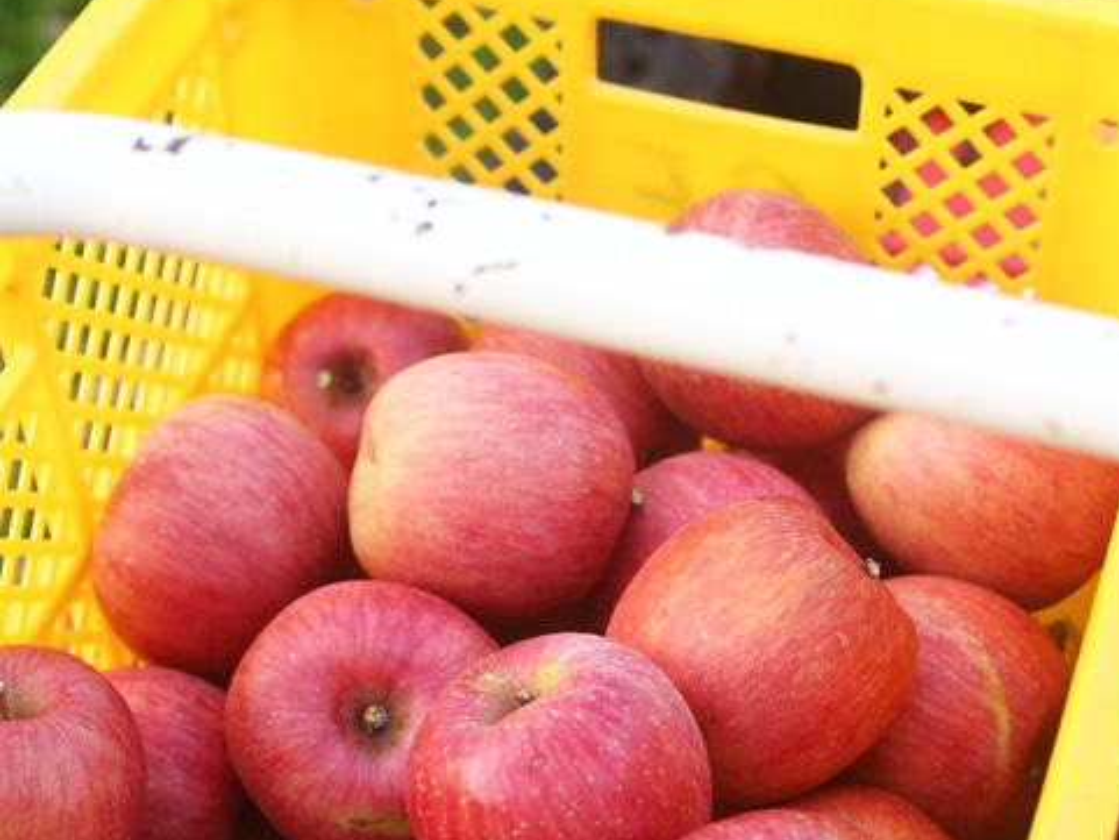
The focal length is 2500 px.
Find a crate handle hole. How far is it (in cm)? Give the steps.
Position in the image: (729, 75)
Edge pixels: (599, 47), (859, 101)
Size in the image = sqrt((859 - 599)**2 + (101 - 47)**2) = 266 px
Physical size ~ 10.9 cm
Depth = focal length * physical size / size in the image = 2500 * 10.9 / 266 = 102.4 cm
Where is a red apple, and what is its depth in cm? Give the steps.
Position in the image: (771, 643)
Edge pixels: (696, 520), (845, 766)
Size in the image = sqrt((845 - 696)**2 + (766 - 520)**2) = 288 px
Physical size ~ 7.8 cm
Depth = focal length * physical size / size in the image = 2500 * 7.8 / 288 = 67.7 cm
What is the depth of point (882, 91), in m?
0.775
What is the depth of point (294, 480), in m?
0.753
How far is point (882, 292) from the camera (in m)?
0.542
